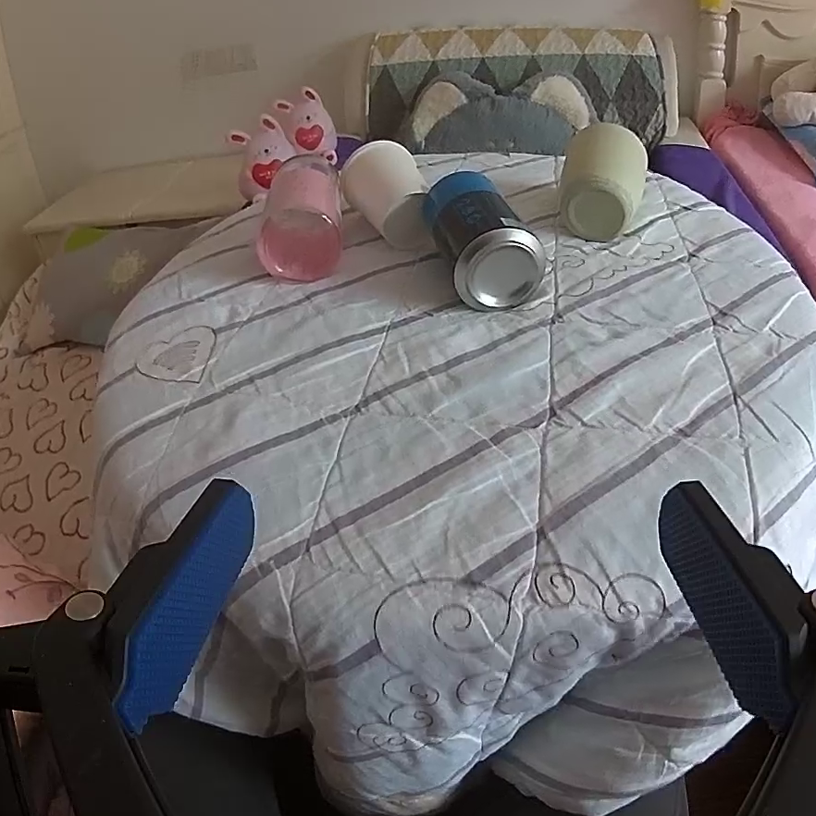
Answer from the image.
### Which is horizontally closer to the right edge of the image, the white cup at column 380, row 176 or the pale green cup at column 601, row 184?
the pale green cup

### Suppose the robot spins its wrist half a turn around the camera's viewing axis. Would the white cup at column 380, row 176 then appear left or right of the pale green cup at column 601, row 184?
right

